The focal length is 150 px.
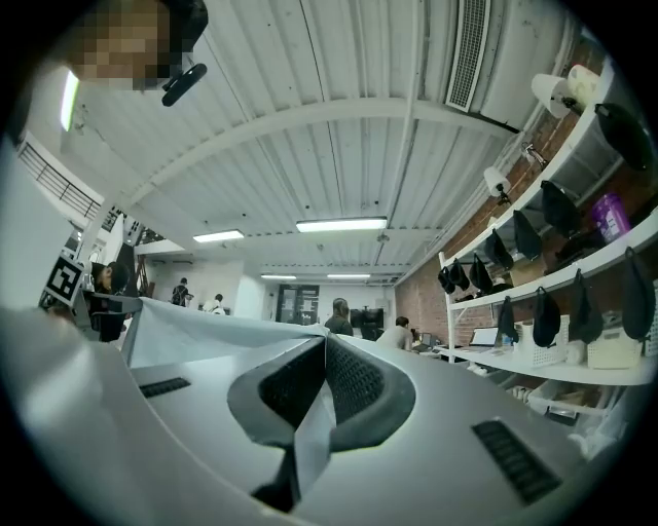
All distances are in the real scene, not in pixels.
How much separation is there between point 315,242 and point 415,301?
2.85 metres

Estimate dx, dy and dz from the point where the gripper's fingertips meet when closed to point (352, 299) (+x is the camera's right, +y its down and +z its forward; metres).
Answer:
(0.794, 1.247, 4.858)

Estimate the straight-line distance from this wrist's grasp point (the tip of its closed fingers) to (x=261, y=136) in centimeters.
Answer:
183.7

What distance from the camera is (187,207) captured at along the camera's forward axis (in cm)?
213.6

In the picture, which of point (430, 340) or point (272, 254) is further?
point (272, 254)

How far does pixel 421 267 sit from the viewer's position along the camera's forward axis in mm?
3334

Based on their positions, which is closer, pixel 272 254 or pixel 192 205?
pixel 192 205

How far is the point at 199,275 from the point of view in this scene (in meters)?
4.24

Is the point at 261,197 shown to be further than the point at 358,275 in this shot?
No

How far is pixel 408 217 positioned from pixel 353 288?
3207 millimetres

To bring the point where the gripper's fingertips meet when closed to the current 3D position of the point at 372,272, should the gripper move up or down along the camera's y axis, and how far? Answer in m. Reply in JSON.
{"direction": "down", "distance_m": 0.334}

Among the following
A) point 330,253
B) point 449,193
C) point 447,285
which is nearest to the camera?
point 447,285

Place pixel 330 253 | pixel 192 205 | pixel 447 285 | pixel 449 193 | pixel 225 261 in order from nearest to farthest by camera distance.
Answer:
pixel 447 285 → pixel 449 193 → pixel 192 205 → pixel 330 253 → pixel 225 261

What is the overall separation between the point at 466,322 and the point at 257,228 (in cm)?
379.2

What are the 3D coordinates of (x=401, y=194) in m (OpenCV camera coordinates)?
(0.991, -0.882, 1.898)

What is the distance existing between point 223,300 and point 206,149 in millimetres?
4125

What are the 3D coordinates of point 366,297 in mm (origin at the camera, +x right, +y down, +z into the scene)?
(1258, 1232, 4930)

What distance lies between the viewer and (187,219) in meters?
2.43

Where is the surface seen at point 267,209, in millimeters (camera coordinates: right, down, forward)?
(-957, -809, 2315)

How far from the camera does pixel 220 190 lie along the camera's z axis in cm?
189.9

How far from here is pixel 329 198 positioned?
6.811 ft

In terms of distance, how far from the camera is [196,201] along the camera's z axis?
205.4 cm

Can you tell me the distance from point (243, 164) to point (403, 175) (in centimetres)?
190.9

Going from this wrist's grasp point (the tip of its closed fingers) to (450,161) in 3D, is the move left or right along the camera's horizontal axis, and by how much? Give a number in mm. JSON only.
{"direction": "right", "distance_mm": 1380}

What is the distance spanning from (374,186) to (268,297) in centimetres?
469.3

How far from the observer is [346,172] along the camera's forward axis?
5.417 ft

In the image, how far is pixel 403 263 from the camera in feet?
13.74
